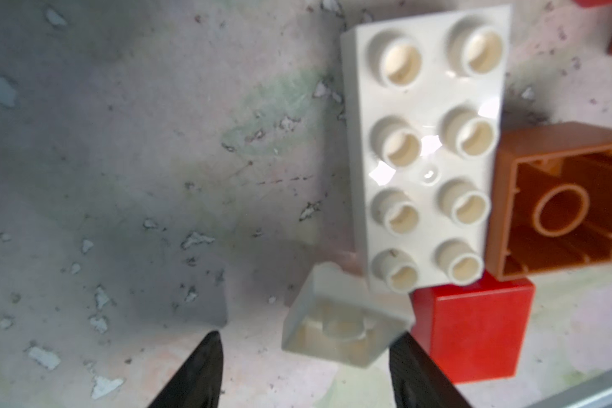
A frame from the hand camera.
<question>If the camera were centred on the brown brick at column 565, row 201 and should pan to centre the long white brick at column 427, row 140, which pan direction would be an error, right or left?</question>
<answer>Right</answer>
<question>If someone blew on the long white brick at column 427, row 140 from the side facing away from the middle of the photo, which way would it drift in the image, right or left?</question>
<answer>Left</answer>
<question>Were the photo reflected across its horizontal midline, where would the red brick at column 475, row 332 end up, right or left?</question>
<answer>Right</answer>
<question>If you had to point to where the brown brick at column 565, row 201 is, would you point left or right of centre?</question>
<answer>Right</answer>
